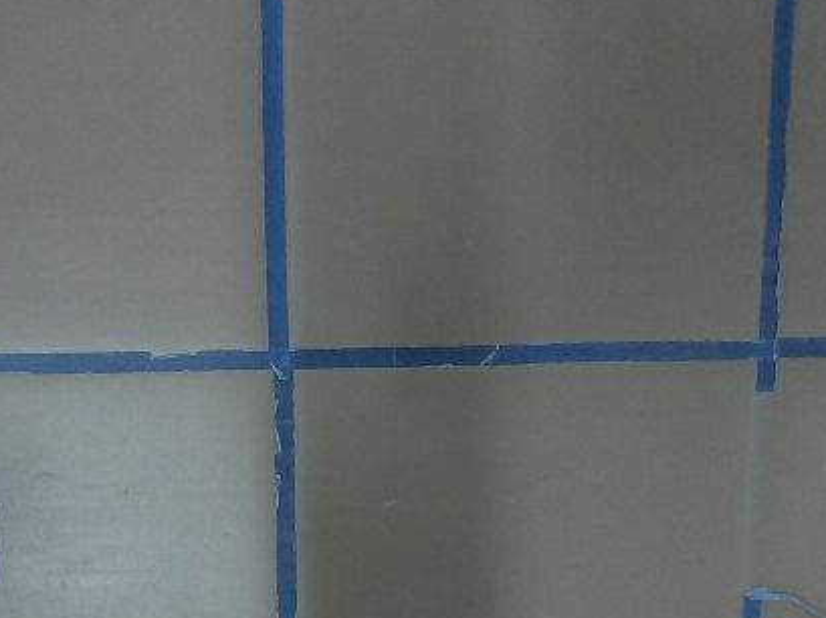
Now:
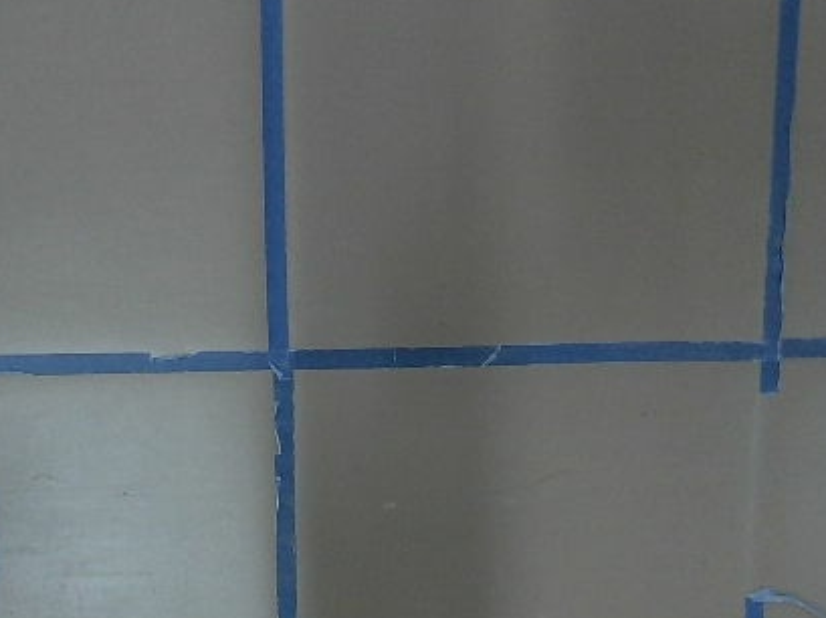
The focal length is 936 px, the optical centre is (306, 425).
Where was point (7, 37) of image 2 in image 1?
[10, 39]
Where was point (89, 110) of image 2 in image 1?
[91, 111]
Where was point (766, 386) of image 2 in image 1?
[762, 386]
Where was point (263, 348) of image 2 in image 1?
[263, 347]
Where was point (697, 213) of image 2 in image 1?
[694, 213]
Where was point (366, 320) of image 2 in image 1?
[365, 319]
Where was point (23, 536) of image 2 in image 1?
[25, 534]
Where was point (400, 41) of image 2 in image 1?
[399, 43]
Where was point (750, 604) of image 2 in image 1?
[747, 603]
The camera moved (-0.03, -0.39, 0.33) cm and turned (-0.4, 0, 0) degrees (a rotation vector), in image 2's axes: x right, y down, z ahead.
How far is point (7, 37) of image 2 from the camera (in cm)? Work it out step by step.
Match in image 1: (10, 39)
Lens distortion: small
Without the rotation = (10, 39) rotated by (0.4, 0, 0) degrees = (9, 31)
Disparity in y = 31 − 37 = -6 px, too small to triangulate
Depth ≈ 43.1 cm
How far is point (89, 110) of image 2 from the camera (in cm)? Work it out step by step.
Match in image 1: (91, 111)
Lens distortion: small
Without the rotation = (91, 111) rotated by (0.4, 0, 0) degrees = (90, 104)
Disparity in y = 104 − 110 = -6 px, too small to triangulate
Depth ≈ 43.6 cm
